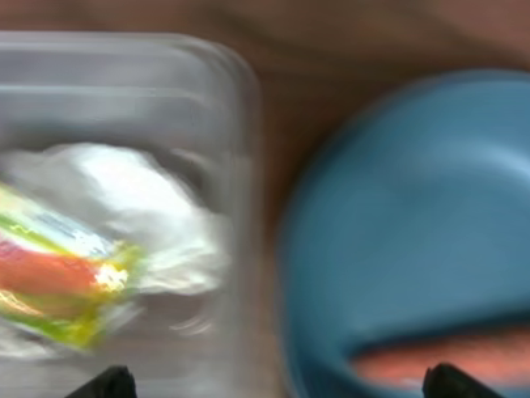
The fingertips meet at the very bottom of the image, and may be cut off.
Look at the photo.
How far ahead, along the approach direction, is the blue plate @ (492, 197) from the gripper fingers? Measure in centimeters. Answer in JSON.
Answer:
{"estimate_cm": 14.8}
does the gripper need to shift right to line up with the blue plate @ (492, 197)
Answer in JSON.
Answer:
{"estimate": true}
